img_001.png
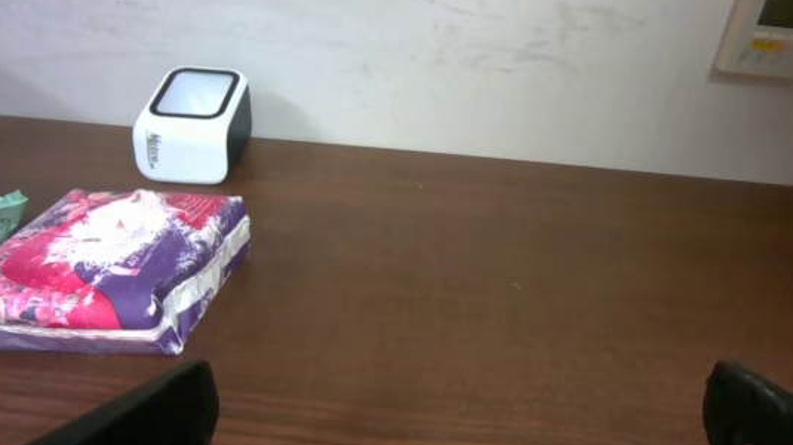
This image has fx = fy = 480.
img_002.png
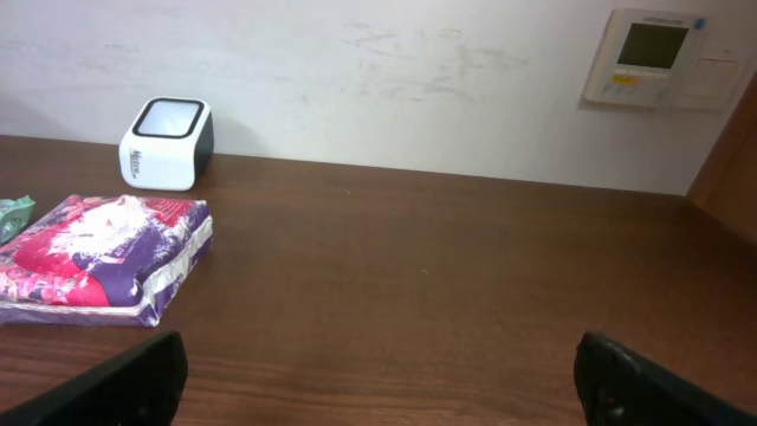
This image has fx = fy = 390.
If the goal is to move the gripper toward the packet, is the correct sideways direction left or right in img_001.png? left
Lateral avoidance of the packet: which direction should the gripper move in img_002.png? right
